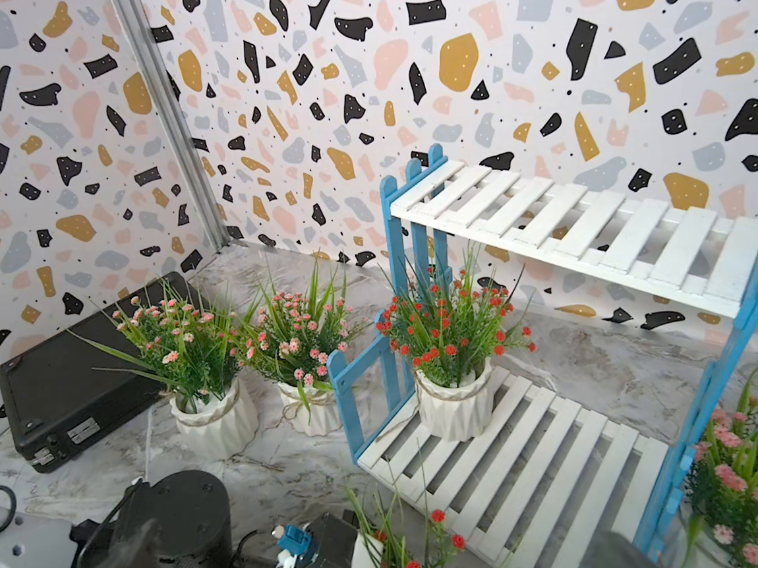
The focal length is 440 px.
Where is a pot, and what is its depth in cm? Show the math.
Pixel: (221, 424)
Edge pixels: (210, 399), (226, 457)
Span in the image = √((226 − 210)² + (457 − 399)²) = 60 px
Real span ≈ 7.7 cm
Distance = focal length × real span ÷ span in the image = 440 × 7.7 ÷ 60 = 56.5 cm
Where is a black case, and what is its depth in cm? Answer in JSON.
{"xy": [67, 402], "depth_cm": 59.2}
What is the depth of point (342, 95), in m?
0.680
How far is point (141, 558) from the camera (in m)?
0.088
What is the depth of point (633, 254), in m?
0.307
